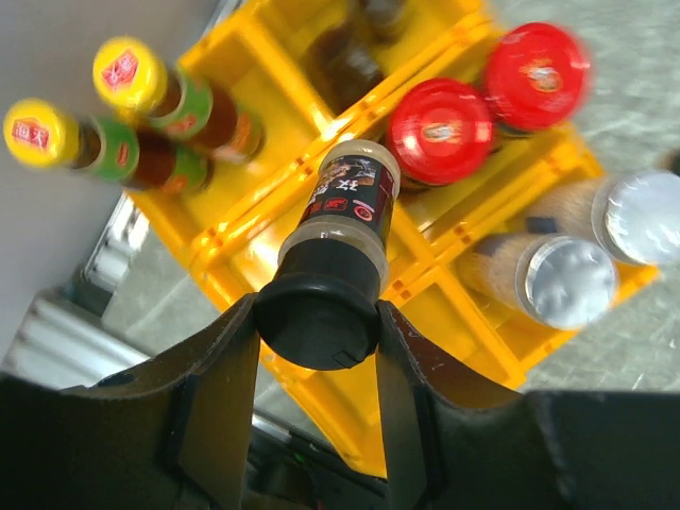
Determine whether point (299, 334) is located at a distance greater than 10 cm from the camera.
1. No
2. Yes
2.
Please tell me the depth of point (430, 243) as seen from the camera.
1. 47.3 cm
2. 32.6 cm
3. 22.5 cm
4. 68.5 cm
2.
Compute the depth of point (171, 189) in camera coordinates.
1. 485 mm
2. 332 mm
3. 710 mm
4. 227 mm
2.
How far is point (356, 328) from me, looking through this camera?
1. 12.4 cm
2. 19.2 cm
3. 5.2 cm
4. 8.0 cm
1.
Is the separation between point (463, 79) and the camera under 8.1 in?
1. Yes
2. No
2.
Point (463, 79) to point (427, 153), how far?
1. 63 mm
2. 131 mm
2.
